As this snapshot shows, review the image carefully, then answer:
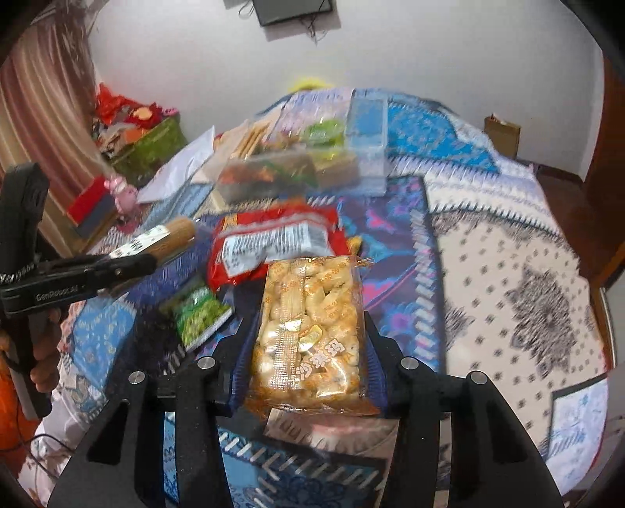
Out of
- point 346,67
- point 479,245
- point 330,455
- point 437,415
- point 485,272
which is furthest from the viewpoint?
point 346,67

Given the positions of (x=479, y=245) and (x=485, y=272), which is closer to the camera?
(x=485, y=272)

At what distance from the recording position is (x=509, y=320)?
13.3 cm

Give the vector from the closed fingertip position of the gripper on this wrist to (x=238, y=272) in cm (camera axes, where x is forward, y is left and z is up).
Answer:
(6.0, 5.4, 2.6)

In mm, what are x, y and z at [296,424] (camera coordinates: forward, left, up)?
(130, 6, -106)

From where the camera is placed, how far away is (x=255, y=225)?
8.15 inches

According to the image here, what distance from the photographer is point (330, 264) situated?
0.122 meters

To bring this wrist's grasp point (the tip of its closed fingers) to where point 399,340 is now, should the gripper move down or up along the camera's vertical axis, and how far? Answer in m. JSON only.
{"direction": "down", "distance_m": 0.023}

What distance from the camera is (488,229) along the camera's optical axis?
199 millimetres

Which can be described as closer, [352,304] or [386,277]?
[352,304]

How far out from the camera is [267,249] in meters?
0.187

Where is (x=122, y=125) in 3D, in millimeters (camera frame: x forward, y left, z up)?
(1049, 1189, 873)

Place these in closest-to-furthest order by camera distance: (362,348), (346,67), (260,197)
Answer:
(362,348)
(260,197)
(346,67)

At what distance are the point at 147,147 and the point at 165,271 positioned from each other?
4.735 feet

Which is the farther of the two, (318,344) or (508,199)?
(508,199)

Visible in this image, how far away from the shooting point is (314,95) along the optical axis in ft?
1.689

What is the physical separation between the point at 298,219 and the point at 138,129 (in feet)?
5.389

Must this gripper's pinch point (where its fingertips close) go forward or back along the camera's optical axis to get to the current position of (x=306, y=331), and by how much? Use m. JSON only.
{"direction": "back", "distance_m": 0.032}

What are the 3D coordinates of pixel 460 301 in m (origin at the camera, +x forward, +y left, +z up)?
(0.161, -0.122, -0.033)

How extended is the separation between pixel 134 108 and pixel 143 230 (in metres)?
1.613

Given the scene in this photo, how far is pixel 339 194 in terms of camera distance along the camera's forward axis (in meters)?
0.297

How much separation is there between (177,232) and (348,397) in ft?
0.644

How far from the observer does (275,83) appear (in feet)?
3.776

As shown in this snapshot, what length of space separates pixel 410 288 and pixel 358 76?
1.351m

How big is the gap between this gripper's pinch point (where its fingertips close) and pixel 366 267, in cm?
10.2

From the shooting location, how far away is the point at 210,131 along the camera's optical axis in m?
0.888

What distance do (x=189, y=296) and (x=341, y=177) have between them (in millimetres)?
216
